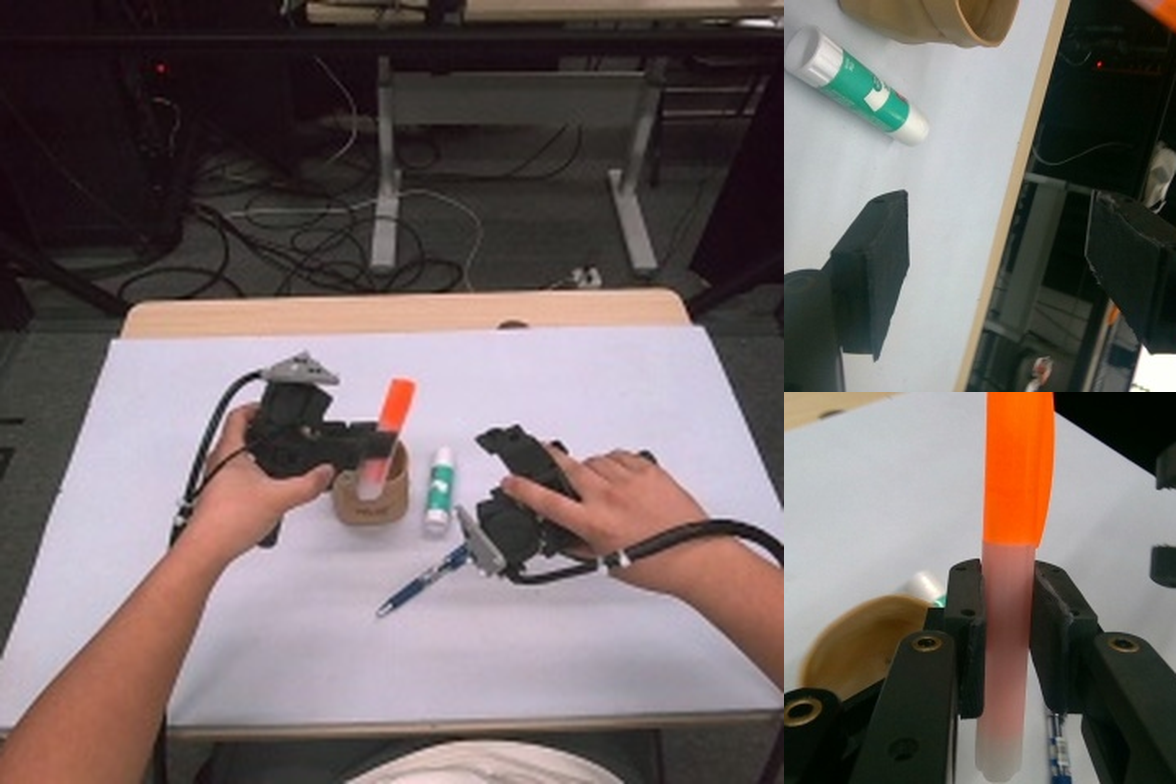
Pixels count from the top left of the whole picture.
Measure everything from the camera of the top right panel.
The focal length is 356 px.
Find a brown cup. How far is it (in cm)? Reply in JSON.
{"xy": [939, 20], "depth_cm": 16.5}
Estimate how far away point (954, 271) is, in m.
0.375
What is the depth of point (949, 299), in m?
0.381
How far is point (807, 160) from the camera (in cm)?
19.7
